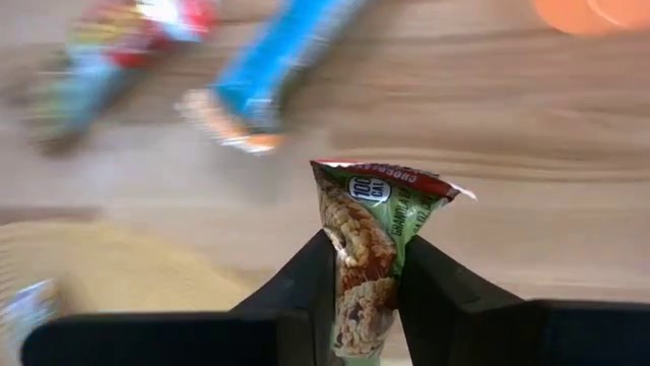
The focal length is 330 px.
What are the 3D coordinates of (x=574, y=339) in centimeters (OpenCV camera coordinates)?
(2.6, 1.7, 3.5)

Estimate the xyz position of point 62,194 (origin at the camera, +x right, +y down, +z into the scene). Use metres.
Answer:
(-0.160, 0.007, 0.194)

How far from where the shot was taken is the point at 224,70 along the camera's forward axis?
15.8 cm

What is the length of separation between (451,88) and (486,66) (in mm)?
16

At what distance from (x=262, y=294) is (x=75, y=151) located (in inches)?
7.23

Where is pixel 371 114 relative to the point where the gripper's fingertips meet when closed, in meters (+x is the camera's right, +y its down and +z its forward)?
(0.008, -0.050, 0.041)

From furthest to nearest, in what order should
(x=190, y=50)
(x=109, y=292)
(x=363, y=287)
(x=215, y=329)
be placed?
(x=109, y=292) → (x=190, y=50) → (x=363, y=287) → (x=215, y=329)

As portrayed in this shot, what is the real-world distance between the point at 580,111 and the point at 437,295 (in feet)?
0.39

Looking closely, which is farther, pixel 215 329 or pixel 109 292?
pixel 109 292

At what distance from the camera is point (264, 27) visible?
0.492ft

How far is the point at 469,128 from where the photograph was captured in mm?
144

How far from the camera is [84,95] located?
0.17 metres

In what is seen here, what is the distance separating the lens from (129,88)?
17.0cm

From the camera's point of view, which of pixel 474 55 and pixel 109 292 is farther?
pixel 109 292

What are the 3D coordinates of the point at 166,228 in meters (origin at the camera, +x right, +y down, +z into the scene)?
(-0.093, 0.026, 0.186)

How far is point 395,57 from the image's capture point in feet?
0.47

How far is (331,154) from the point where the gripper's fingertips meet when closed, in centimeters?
6.0

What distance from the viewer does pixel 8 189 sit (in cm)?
20.1

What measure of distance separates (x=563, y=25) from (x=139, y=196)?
21.8cm

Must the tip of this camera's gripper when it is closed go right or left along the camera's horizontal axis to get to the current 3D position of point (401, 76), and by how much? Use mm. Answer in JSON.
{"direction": "right", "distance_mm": 21}

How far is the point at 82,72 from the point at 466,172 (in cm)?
20.1

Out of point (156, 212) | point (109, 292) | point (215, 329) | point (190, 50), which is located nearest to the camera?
point (215, 329)

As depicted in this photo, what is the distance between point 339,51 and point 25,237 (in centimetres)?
22.7

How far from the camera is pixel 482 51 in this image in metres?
0.14

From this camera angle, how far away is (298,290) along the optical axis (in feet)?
0.21

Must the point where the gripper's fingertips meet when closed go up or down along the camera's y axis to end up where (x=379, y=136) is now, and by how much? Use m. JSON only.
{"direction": "up", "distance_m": 0.040}

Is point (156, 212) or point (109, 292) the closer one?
point (156, 212)
